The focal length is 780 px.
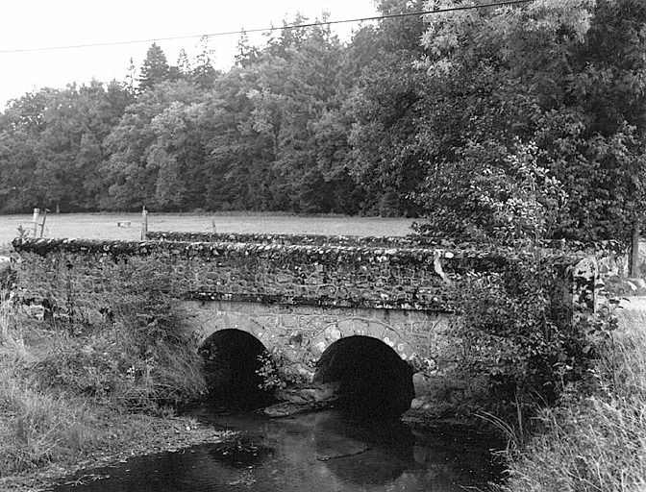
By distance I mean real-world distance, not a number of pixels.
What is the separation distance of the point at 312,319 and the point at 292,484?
11.0 ft

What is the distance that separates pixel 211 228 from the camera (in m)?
35.9

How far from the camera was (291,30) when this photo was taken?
56.6 metres

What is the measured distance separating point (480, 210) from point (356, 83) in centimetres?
2397

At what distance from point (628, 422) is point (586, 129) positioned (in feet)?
36.5

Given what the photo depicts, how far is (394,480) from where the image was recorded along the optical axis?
982 centimetres

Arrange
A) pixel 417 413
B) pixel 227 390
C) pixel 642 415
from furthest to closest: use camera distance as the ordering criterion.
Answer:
pixel 227 390, pixel 417 413, pixel 642 415

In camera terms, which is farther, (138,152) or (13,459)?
(138,152)

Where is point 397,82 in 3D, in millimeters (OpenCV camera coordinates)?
(2120, -4664, 22062)

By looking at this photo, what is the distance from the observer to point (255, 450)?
11039 mm

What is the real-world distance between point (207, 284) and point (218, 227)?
24.4 metres

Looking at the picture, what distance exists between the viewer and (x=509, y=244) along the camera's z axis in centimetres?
1055

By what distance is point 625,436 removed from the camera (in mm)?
7469

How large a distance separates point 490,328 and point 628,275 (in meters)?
10.4

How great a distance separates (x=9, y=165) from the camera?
59.5 meters

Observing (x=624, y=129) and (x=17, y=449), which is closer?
(x=17, y=449)

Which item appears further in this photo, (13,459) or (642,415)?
(13,459)

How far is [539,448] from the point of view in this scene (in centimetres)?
893

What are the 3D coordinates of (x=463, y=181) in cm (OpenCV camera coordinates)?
(317, -146, 1744)

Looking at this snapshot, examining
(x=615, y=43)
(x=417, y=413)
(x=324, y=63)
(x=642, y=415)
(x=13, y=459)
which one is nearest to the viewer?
(x=642, y=415)

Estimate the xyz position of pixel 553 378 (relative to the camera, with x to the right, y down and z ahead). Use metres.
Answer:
(2.78, 1.60, 9.38)

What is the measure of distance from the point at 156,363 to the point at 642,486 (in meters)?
8.48

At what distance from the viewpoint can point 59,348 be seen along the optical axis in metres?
12.2
